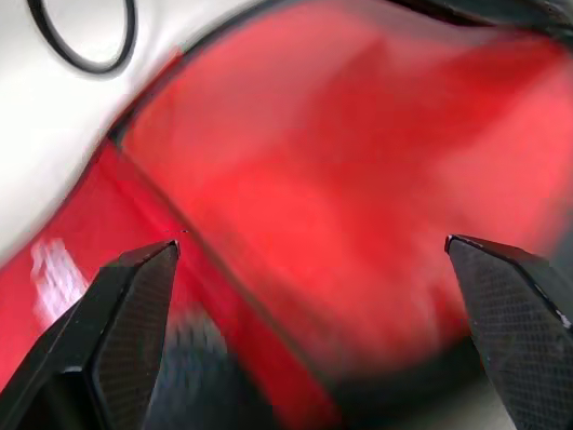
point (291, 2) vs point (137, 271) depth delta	11.9 cm
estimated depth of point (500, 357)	8.4 cm
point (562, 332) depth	6.6 cm
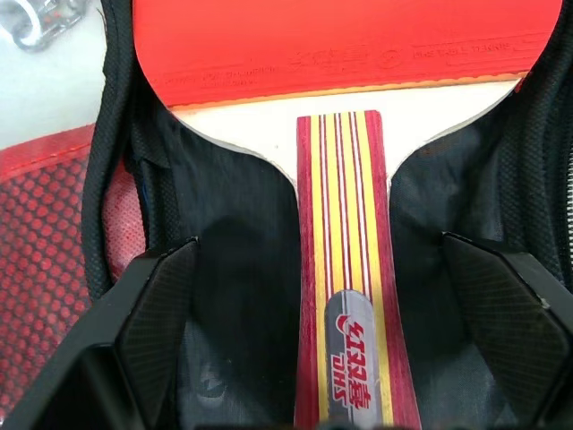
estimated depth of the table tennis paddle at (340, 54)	11.1 cm
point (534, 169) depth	10.7 cm
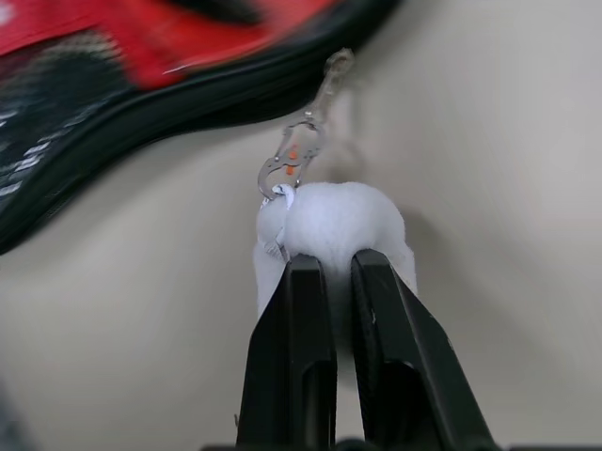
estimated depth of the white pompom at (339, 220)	8.8 cm
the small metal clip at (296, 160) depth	13.0 cm
